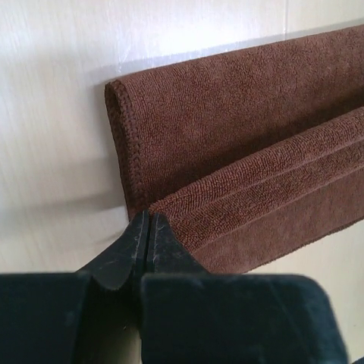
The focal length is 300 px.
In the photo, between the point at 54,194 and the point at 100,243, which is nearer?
the point at 54,194

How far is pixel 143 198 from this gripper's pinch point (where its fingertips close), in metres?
0.027

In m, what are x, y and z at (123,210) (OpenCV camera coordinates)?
(-0.038, 0.018, 0.189)

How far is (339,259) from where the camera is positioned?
0.302 metres

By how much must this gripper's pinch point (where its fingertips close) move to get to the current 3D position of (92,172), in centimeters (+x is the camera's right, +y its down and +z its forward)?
(-3.8, -2.4, 2.5)

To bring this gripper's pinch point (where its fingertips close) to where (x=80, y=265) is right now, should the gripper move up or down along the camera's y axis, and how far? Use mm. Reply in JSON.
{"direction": "down", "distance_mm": 36}

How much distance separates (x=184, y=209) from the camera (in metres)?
0.161

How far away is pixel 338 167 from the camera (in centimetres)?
20.3

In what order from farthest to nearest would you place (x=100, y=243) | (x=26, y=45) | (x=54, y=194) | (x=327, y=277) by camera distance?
(x=327, y=277), (x=100, y=243), (x=54, y=194), (x=26, y=45)

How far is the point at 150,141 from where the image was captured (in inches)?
6.34

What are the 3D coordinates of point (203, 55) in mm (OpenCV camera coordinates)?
(13, -76, 181)

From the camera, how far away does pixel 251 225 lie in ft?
0.670

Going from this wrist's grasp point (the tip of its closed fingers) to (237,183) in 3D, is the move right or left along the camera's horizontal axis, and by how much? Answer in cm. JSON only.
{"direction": "right", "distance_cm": 4.7}

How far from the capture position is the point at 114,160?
0.177 metres

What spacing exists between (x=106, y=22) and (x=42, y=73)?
4.3 centimetres

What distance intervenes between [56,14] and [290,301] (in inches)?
6.46

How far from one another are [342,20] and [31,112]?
215 mm

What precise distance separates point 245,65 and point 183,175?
0.072 m

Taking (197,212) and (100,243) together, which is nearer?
(197,212)

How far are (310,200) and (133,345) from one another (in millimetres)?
191

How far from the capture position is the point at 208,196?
0.543ft

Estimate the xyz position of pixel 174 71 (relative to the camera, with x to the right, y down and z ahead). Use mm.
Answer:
(-4, -59, 158)

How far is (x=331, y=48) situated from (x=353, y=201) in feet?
0.412

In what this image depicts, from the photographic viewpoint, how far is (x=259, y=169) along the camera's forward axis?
6.93 inches

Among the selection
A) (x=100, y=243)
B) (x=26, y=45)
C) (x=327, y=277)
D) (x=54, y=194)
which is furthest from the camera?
(x=327, y=277)

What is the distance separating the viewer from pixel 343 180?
233 mm
